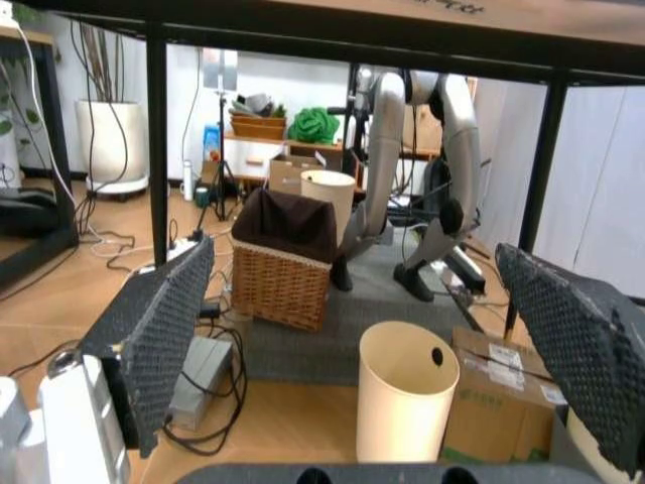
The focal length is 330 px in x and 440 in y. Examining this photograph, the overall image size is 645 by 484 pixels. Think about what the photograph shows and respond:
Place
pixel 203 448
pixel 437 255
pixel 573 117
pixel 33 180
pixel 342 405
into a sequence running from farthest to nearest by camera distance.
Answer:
1. pixel 33 180
2. pixel 573 117
3. pixel 437 255
4. pixel 342 405
5. pixel 203 448

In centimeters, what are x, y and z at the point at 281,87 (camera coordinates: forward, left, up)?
(255.8, 29.9, 91.3)

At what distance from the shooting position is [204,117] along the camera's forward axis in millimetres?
2573

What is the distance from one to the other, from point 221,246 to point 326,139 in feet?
3.230

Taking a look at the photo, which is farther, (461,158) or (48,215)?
(48,215)

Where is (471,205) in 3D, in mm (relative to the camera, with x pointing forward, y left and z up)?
(1084, -504, 93)

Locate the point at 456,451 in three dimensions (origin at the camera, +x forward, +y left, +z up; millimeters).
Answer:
(824, -347, -398)

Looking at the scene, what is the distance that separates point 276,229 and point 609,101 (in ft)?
4.619

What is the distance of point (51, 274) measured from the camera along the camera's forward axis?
143.3cm

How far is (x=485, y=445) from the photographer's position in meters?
0.800

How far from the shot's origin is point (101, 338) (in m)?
0.073

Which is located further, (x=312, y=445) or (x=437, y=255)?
(x=437, y=255)

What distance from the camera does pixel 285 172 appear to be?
216.5 cm

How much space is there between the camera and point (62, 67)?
2451 millimetres

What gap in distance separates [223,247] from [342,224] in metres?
0.739

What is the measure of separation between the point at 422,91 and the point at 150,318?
117.5cm

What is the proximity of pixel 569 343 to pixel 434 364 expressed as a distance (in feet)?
2.596

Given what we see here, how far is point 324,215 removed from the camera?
4.502 feet

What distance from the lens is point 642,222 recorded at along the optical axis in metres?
1.203

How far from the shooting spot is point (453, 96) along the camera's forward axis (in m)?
1.088

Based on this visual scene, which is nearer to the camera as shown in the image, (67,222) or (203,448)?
(203,448)

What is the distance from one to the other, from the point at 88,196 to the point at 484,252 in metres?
2.678

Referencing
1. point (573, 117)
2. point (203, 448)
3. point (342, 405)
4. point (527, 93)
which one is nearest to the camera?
point (203, 448)
